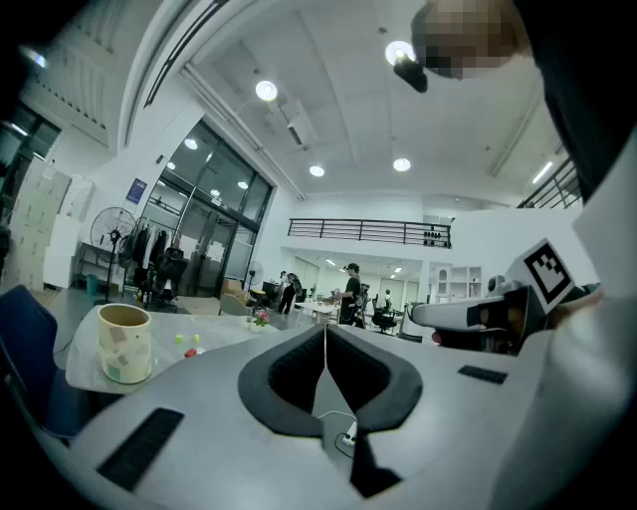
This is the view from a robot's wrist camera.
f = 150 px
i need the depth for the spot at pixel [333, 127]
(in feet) Approx. 12.5 feet
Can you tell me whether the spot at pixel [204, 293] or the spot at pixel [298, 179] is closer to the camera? The spot at pixel [204, 293]
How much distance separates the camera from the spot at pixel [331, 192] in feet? Approx. 20.8 feet
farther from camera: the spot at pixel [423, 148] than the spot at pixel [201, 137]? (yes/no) Yes
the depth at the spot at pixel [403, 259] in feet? Approx. 14.7 feet
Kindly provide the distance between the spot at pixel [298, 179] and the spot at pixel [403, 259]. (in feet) Approx. 17.6 feet
